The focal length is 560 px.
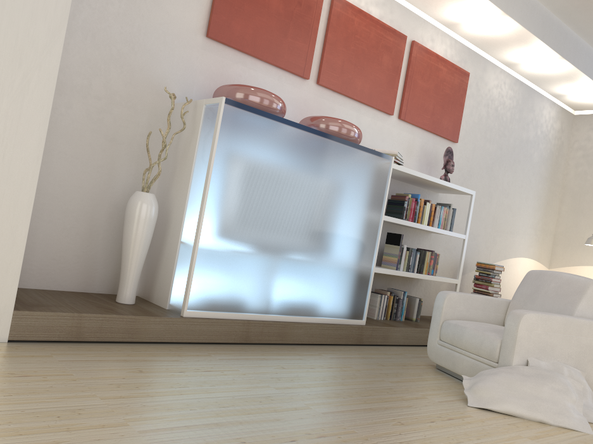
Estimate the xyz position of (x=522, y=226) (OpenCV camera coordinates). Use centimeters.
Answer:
(297, 6, 732)

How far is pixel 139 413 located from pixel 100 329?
1.09 meters

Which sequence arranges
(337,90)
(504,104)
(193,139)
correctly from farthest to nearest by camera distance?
(504,104)
(337,90)
(193,139)

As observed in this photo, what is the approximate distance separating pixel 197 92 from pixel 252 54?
566mm

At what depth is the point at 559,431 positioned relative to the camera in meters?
2.95

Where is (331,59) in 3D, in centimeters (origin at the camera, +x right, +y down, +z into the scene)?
(30, -142, 490)

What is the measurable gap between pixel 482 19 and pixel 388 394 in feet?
13.5

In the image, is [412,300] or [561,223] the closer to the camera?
[412,300]

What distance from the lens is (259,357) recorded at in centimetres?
348

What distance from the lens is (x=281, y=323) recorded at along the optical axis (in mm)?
3950

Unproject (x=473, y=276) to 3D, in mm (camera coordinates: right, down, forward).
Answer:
(2119, 650, 6694)

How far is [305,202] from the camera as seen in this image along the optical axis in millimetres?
4024

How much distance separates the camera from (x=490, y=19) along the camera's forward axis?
18.2ft

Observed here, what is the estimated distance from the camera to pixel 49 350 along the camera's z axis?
283cm

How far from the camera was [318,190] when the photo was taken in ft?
13.4

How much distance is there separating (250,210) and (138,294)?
1034 millimetres

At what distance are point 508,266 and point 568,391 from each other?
4.19 meters

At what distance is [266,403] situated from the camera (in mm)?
2572

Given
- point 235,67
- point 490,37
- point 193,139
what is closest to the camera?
point 193,139

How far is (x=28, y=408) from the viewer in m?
2.03

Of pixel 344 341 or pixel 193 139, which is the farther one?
pixel 344 341

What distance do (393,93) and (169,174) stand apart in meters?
2.56

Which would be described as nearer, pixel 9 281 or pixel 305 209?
pixel 9 281
